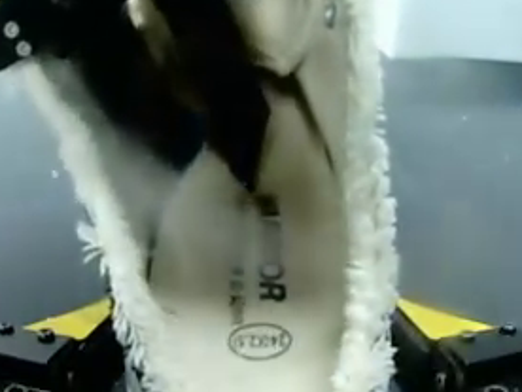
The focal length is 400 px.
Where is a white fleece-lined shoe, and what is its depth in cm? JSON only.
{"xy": [252, 298], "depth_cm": 11.2}
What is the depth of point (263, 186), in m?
0.143
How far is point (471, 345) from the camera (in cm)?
7.0
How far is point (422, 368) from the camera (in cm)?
7.8
